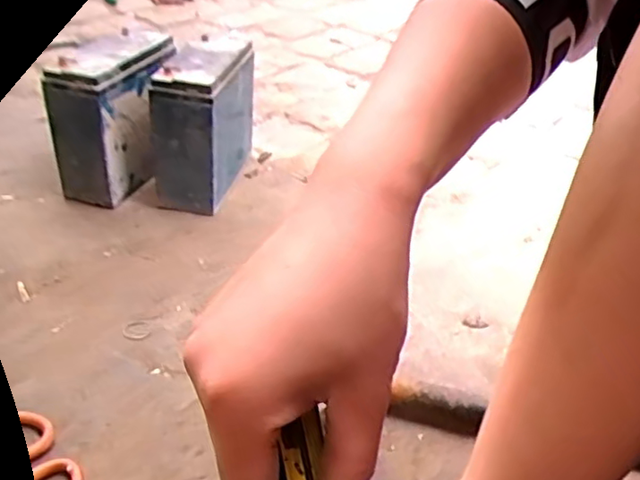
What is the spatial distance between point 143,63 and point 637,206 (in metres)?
0.662

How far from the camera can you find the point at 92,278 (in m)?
0.653

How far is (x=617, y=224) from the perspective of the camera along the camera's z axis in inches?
9.96

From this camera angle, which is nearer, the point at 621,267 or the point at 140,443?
the point at 621,267

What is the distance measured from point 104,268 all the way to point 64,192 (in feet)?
0.552

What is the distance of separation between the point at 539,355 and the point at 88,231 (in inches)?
23.08

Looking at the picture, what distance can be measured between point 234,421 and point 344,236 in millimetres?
73

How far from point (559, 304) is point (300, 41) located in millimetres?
1210

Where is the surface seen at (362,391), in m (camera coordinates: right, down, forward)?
(0.015, 0.055, 0.221)

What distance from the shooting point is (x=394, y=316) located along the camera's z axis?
221mm

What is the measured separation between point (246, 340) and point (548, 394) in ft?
0.512

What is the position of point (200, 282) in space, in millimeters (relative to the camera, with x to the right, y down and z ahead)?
(-130, 46, 664)

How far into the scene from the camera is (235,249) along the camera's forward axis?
728 millimetres

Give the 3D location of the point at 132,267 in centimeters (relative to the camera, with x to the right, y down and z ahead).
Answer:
(-20.9, 3.1, 68.1)

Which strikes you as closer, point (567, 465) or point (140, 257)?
point (567, 465)

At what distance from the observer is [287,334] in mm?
206

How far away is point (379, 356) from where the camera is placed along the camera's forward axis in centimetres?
22.0

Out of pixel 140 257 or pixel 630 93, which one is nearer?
pixel 630 93

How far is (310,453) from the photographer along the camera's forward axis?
237 mm

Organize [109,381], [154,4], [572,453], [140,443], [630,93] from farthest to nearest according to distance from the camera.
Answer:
[154,4] → [109,381] → [140,443] → [572,453] → [630,93]

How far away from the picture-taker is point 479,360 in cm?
58.8

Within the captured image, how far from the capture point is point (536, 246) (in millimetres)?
773

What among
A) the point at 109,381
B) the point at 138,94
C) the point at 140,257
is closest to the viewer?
the point at 109,381
